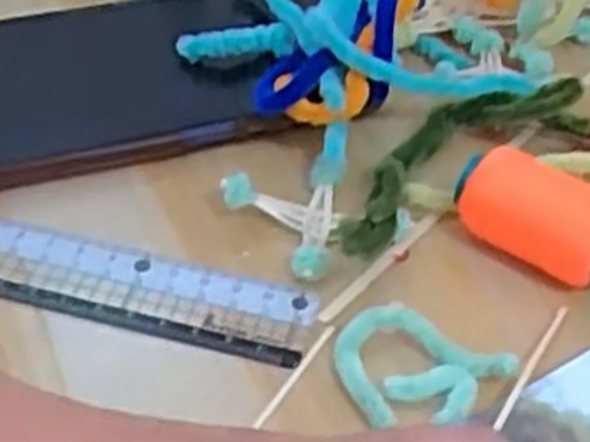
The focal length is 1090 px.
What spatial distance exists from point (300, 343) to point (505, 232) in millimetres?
74

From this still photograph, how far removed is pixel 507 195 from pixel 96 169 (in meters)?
0.135

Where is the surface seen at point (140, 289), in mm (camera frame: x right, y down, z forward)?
(-46, 21, 328)

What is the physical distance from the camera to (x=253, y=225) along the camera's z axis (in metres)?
0.353

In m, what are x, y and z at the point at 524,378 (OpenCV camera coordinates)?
(0.066, 0.045, 0.306)

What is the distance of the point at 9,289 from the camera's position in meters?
0.327

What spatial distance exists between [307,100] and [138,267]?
0.078 metres

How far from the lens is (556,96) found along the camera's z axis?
368mm

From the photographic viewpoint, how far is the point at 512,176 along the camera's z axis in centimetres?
33.4

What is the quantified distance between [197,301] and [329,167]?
0.220 ft

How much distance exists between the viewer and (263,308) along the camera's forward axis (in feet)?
1.081

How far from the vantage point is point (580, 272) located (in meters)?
0.330

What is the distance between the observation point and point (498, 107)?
1.240 ft

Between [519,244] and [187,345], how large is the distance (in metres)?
0.107

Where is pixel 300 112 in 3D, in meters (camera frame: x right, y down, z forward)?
(0.002, -0.036, 0.362)

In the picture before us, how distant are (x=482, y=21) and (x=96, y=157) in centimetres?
16.6

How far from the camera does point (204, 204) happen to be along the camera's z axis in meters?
0.360

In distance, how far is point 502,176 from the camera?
0.336 meters
